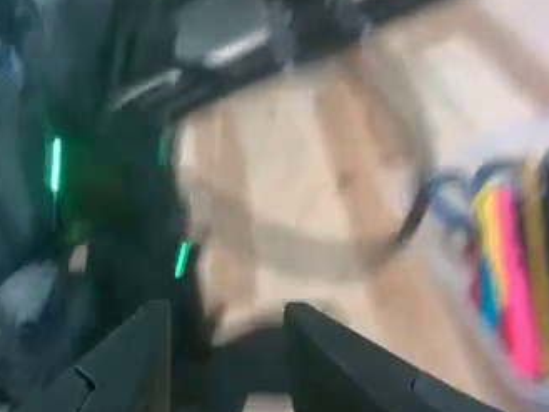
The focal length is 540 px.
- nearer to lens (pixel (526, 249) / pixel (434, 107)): pixel (526, 249)
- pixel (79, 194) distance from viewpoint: 8.9 inches
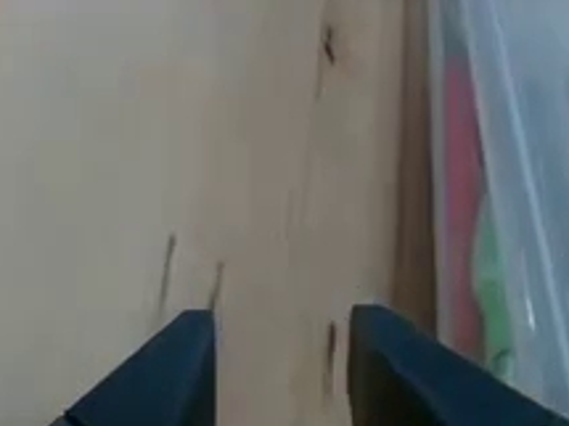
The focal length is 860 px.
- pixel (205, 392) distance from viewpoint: 3.4 inches
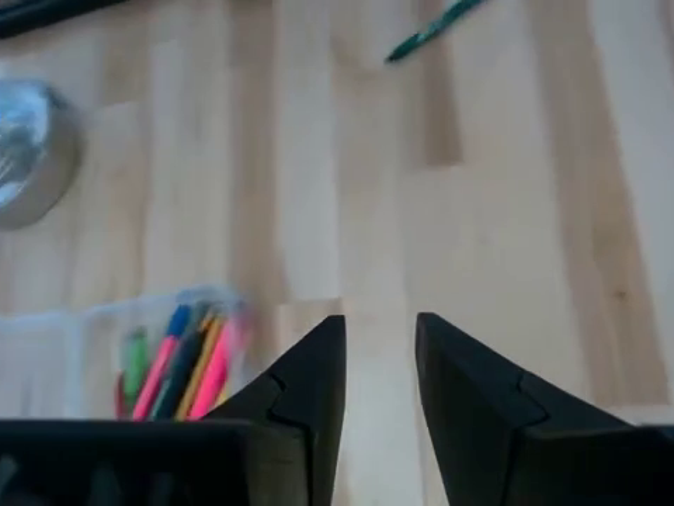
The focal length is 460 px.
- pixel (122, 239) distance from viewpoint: 14.2 inches
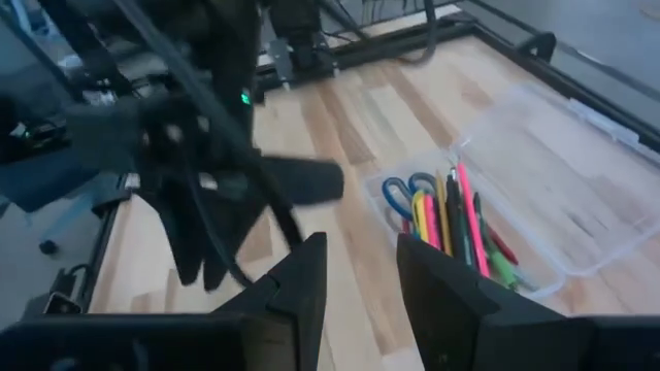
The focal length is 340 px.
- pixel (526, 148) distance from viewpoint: 18.2 inches
